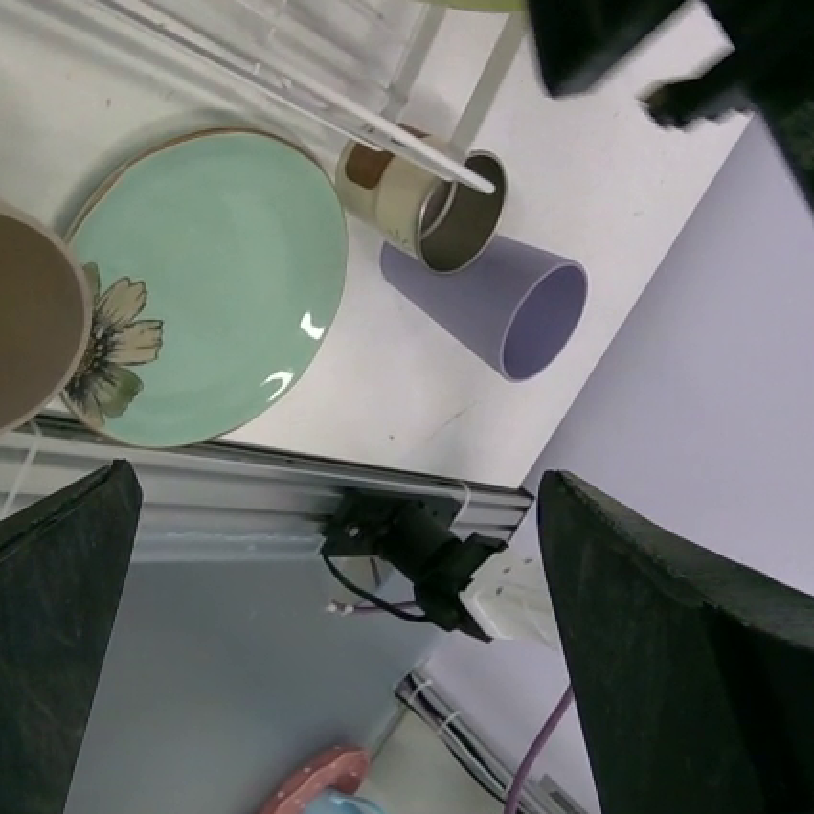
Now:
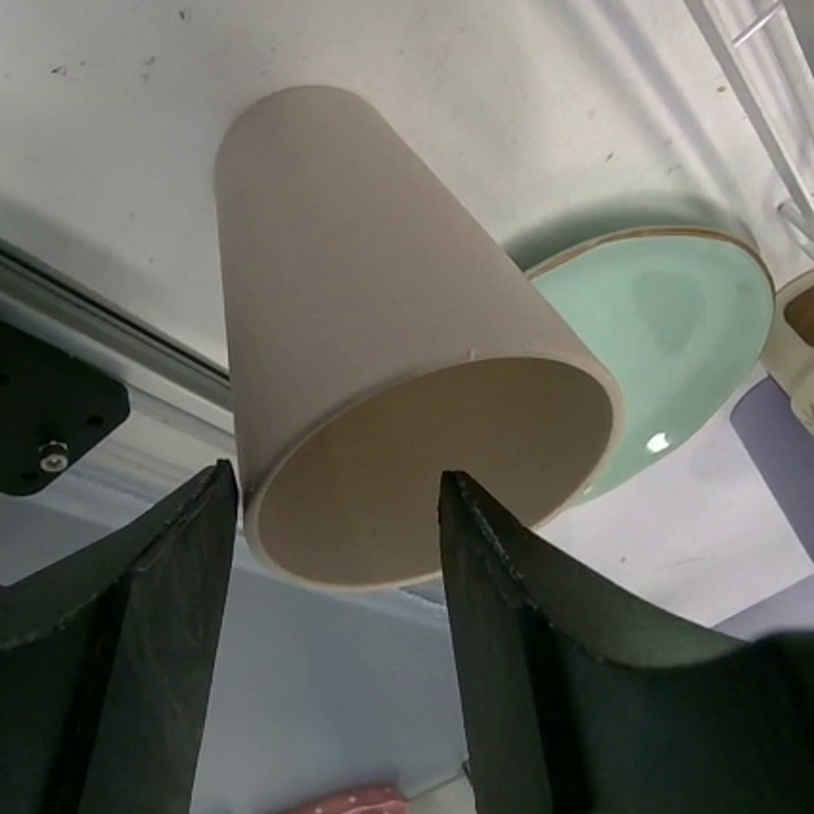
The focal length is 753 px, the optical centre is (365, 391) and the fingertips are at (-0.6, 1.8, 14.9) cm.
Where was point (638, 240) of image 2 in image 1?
[160, 154]
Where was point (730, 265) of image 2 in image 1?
[253, 148]
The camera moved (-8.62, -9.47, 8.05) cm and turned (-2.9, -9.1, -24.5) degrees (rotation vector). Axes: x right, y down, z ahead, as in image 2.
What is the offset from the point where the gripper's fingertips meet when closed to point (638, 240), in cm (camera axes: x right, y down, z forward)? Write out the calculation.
Same point in image 1: (160, 154)
Lens distortion: small
Without the rotation = (160, 154) rotated by (2.9, 9.1, 24.5) degrees = (401, 78)
Shift in x = 401 − 638 = -237 px
Pixels from centre = 401 − 365 = 36 px
Depth = (focal length × move right − pixels from centre × move ahead) ÷ shift = (753 × (-8.62) − 36 × 8.05) ÷ (-237) = (-6490.86 − 289.8) ÷ (-237) = -6780.66 ÷ (-237) = 28.6 cm
Right of the camera = (x − centre x) × depth ÷ focal length = (638 − 365) × 28.6 ÷ 753 = 10.4 cm
Down from the camera = (y − centre y) × depth ÷ focal length = (240 − 391) × 28.6 ÷ 753 = -5.7 cm
Offset = (right, down, depth) − fingertips = (10.4, -5.7, 28.6) − (-0.6, 1.8, 14.9) = (11.0, -7.5, 13.7) cm
Would closing now pinch that exact spot? no
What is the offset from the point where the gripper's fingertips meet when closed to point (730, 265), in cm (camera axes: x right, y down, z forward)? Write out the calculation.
Same point in image 1: (253, 148)
Lens distortion: small
Without the rotation = (253, 148) rotated by (2.9, 9.1, 24.5) degrees = (490, 106)
Shift in x = 490 − 730 = -240 px
Pixels from centre = 490 − 365 = 125 px
Depth = (focal length × move right − pixels from centre × move ahead) ÷ shift = (753 × (-8.62) − 125 × 8.05) ÷ (-240) = (-6490.86 − 1006.25) ÷ (-240) = -7497.11 ÷ (-240) = 31.2 cm
Right of the camera ≈ 15.3 cm
Down from the camera ≈ -5.3 cm
Offset = (right, down, depth) − fingertips = (15.3, -5.3, 31.2) − (-0.6, 1.8, 14.9) = (15.9, -7.1, 16.3) cm
Would closing now pinch that exact spot? no
